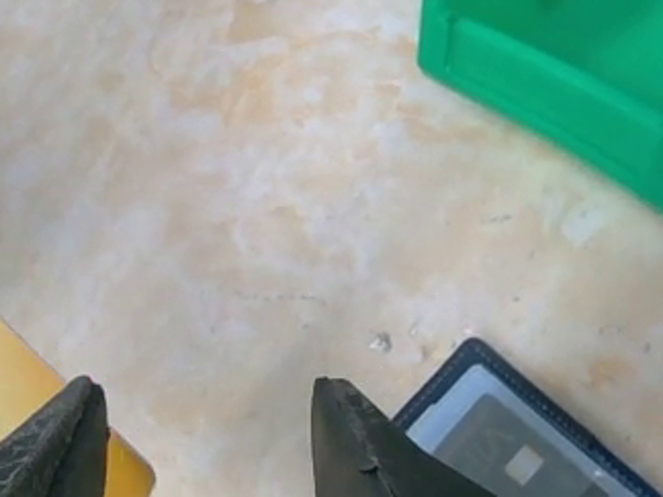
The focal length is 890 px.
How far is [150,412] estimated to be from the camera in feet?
1.28

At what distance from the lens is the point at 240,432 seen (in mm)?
362

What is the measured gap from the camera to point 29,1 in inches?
22.94

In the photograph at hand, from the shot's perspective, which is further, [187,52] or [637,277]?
[187,52]

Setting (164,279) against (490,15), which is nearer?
(490,15)

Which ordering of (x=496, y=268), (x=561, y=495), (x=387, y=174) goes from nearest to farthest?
1. (x=561, y=495)
2. (x=496, y=268)
3. (x=387, y=174)

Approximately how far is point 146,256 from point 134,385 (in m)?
0.07

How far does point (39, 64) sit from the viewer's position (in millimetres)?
546

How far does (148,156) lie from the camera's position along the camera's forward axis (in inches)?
18.04

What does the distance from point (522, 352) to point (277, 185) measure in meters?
0.14

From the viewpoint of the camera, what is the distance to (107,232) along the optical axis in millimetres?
451

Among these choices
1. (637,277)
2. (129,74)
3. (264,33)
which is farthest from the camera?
(129,74)

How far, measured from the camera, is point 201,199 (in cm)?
42.6

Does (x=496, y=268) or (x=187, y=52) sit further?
(x=187, y=52)

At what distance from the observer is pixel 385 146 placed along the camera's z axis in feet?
1.26

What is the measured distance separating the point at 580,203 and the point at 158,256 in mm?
199

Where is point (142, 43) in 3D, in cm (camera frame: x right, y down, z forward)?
(-10.9, -11.6, 49.9)

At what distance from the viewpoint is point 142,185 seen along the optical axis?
1.483 feet

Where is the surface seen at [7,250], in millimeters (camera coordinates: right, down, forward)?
(-186, 1, 489)

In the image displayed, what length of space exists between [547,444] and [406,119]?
0.15 m

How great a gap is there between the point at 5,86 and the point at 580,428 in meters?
0.43

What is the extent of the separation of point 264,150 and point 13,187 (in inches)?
7.14

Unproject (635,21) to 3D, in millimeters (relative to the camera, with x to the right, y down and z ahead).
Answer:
(112, -85, 346)
